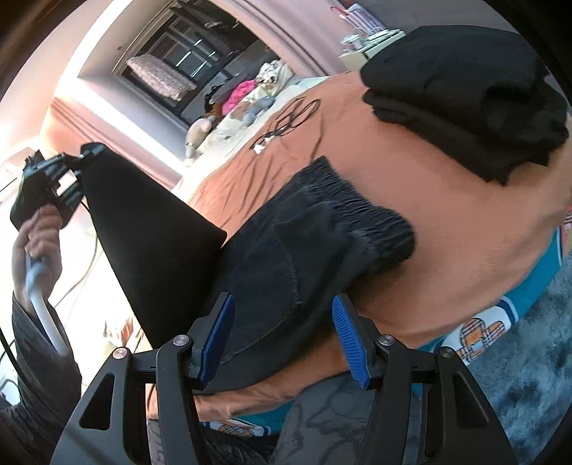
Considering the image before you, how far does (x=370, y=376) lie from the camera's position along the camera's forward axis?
2.44 inches

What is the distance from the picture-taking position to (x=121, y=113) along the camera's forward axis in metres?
1.21

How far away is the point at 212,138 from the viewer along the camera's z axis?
1.52 meters

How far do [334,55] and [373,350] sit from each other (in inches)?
63.29

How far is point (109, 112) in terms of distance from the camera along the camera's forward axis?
1.16 meters

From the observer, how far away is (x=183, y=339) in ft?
0.25

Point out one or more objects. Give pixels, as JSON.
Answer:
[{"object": "bed", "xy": [447, 229]}, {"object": "dark pants", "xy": [321, 250]}]

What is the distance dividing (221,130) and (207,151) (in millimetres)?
194

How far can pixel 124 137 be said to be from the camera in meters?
1.29

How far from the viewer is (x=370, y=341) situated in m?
0.08

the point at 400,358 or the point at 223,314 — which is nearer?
the point at 400,358

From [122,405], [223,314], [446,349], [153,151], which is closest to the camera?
[122,405]

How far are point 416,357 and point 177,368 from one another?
0.09 metres

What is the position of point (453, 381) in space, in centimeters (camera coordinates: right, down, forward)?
(5.8, 4.7, 5.0)

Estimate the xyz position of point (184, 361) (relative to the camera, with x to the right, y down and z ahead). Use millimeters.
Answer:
(-36, 43, 68)

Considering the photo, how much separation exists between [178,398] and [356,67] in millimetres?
1664

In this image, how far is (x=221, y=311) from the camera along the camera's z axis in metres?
0.10

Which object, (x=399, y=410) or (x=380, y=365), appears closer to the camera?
(x=399, y=410)
